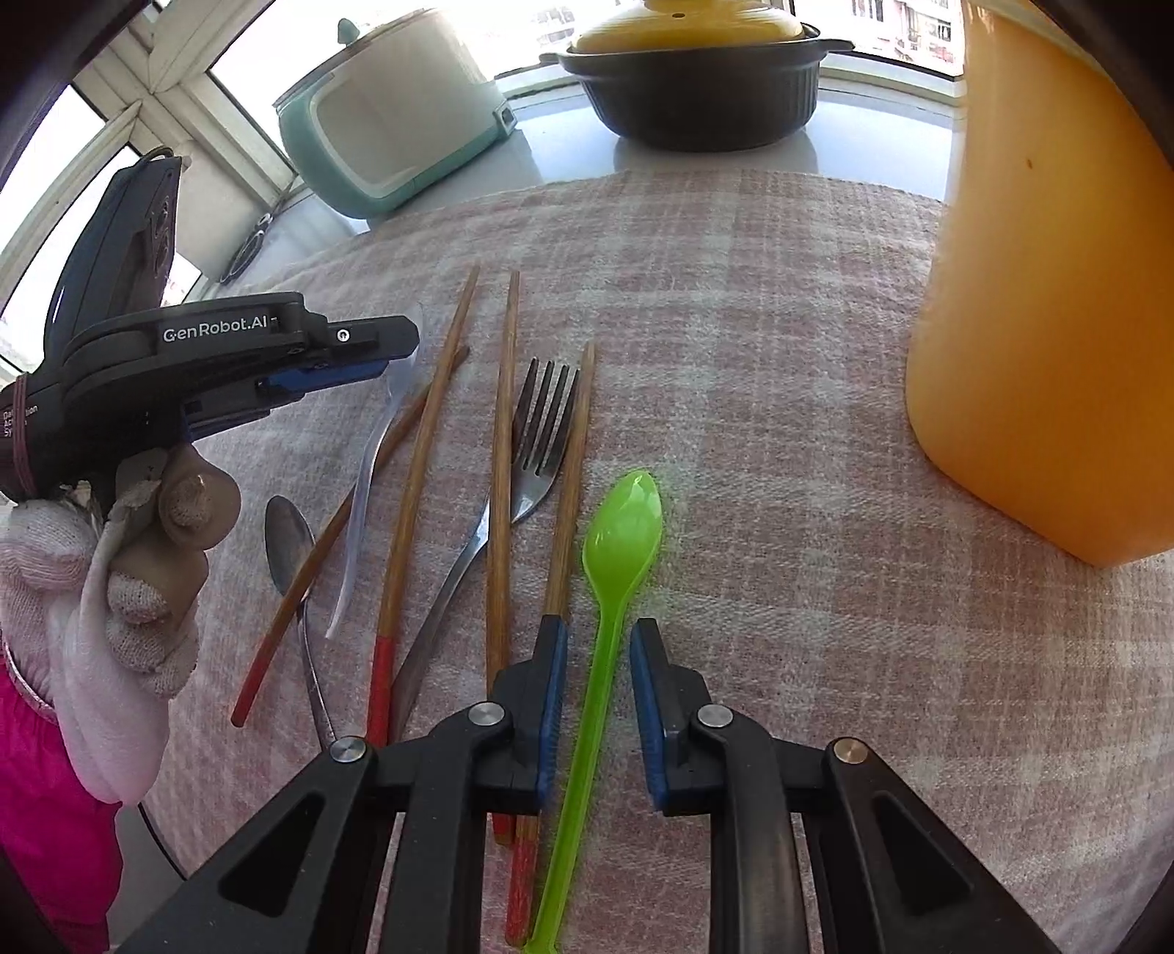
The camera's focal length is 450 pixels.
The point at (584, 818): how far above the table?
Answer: 0.000 m
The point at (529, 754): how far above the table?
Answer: 0.056 m
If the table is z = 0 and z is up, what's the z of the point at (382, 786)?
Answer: 0.071 m
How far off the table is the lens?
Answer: 0.131 m
